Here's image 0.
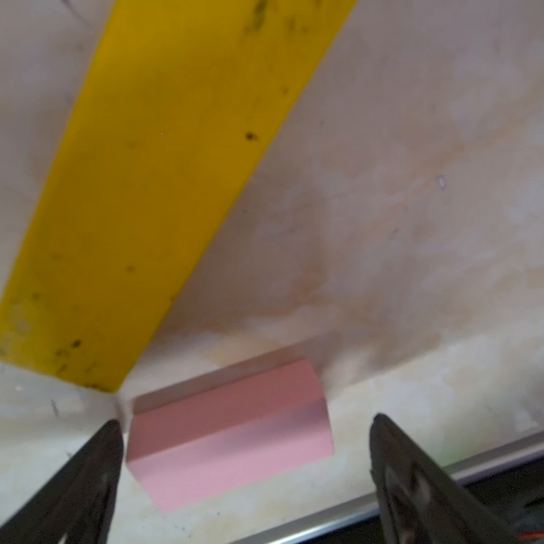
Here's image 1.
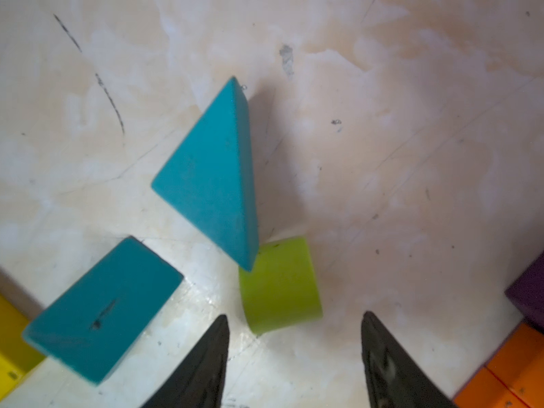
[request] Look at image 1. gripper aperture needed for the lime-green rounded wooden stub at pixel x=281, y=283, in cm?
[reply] about 3.0 centimeters
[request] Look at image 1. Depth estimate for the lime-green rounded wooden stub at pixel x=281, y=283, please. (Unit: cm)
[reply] about 8.9 centimeters
